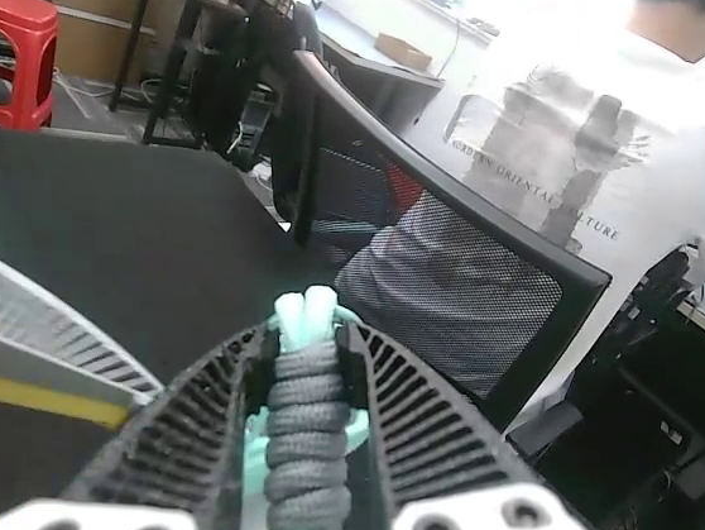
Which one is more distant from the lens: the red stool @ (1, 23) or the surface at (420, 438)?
Farther: the red stool @ (1, 23)

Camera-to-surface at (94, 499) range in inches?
The camera is 3.0 inches from the surface at (94, 499).

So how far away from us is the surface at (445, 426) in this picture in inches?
The camera is 3.7 inches from the surface at (445, 426).

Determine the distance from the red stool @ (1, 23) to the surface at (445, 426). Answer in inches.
Looks like 64.0 inches.

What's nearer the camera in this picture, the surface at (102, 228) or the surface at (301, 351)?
The surface at (301, 351), by the look of it.

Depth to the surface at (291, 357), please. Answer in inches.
It's about 4.4 inches away.

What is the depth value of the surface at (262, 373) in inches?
Its depth is about 4.3 inches.

